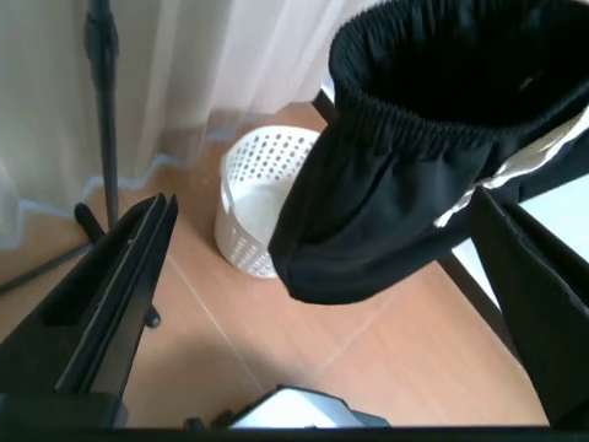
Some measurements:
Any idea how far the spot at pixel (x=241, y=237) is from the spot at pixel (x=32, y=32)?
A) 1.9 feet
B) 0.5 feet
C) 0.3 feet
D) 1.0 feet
A
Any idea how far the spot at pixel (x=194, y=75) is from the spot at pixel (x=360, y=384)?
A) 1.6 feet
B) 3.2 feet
B
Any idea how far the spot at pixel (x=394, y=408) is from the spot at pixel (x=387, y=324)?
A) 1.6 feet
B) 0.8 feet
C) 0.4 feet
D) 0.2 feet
B
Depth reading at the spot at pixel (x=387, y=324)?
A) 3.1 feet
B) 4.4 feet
B
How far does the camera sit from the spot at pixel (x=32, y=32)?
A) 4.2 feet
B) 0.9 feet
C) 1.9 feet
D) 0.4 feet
C
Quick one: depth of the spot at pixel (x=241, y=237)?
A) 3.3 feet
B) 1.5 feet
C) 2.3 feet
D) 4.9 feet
A
